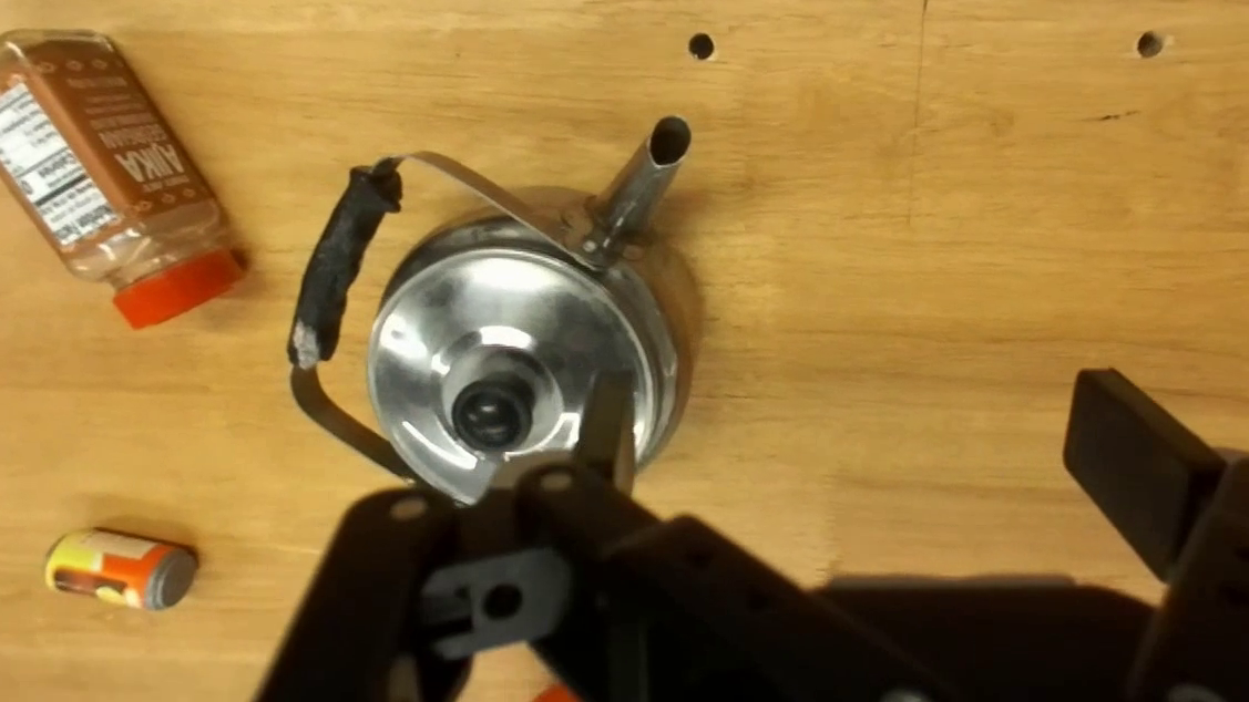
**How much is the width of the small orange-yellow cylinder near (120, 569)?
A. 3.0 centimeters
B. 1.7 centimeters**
A.

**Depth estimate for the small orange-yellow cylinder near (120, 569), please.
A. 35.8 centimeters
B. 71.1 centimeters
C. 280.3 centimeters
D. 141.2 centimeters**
A.

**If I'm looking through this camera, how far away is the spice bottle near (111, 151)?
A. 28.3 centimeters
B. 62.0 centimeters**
A.

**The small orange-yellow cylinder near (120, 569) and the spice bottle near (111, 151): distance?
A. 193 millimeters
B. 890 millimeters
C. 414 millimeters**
A.

